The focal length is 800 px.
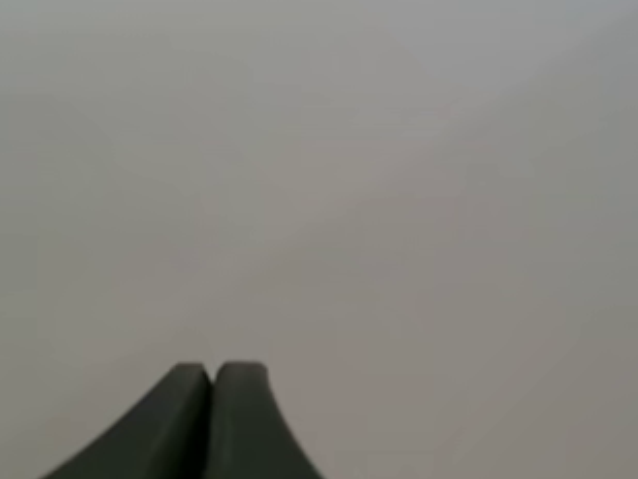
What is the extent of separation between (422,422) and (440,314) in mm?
69

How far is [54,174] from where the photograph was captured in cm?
37.3

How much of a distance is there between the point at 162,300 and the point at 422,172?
0.14 meters

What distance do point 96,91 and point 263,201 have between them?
0.299 ft

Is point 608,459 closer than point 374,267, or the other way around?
point 374,267

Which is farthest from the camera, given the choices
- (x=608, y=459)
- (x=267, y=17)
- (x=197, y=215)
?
(x=608, y=459)

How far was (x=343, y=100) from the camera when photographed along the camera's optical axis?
35.4 centimetres

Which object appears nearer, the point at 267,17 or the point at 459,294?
the point at 267,17

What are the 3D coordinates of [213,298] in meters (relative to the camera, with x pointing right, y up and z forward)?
(-0.053, -0.029, 0.404)

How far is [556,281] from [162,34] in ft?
0.73

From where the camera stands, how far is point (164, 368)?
16.70 inches

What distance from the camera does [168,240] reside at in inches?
15.32

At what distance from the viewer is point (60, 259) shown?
1.296 feet

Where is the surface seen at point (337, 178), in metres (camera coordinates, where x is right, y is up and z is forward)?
(0.008, 0.029, 0.372)

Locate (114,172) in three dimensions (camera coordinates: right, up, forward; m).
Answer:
(-0.096, 0.032, 0.372)

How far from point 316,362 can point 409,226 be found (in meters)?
0.09

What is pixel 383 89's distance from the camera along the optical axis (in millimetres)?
351

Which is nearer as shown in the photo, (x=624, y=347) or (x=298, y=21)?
(x=298, y=21)

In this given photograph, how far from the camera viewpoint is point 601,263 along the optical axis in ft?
1.28

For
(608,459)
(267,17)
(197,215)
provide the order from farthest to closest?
1. (608,459)
2. (197,215)
3. (267,17)

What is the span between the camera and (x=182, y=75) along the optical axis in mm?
348

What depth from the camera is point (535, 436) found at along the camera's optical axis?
1.451 ft

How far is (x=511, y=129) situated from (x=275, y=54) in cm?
11.1
